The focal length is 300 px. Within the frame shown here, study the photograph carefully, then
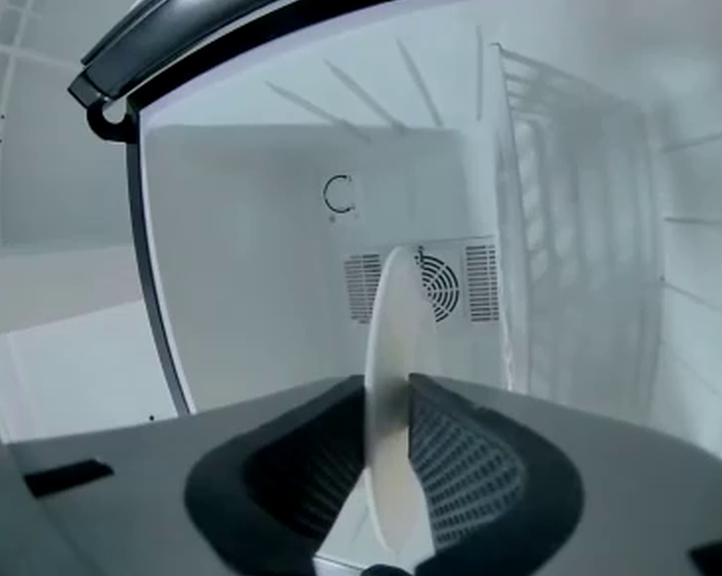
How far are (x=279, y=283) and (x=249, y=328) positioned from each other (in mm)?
59

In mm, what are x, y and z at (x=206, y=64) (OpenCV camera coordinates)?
(-95, -126, 135)

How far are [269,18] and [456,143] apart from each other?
0.729ft

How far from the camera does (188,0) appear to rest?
9.0cm

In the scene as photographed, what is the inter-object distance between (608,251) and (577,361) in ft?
0.436

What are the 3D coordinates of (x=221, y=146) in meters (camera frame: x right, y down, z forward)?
(-0.118, -0.113, 0.220)

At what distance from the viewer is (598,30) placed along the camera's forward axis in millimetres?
87

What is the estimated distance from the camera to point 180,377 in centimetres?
21.6

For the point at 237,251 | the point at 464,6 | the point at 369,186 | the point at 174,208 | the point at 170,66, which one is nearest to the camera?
the point at 464,6

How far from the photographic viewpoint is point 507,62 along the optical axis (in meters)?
0.130

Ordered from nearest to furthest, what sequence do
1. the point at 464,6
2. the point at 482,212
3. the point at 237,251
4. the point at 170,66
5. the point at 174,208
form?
1. the point at 464,6
2. the point at 170,66
3. the point at 174,208
4. the point at 237,251
5. the point at 482,212

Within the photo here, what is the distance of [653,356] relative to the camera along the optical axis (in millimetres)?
252

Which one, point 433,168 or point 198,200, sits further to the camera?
point 433,168

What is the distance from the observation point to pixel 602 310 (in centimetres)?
26.9

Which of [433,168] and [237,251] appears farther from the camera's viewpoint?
[433,168]

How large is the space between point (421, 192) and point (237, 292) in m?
0.212

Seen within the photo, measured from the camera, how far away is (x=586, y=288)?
0.890 ft

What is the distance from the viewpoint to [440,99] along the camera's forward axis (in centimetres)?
19.0

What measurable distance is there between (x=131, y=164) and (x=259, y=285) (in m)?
0.151

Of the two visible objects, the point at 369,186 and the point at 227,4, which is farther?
the point at 369,186

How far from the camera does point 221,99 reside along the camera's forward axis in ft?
0.511

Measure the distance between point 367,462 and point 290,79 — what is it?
0.638ft

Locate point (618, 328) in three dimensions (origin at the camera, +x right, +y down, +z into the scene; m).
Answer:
(0.282, 0.056, 0.266)
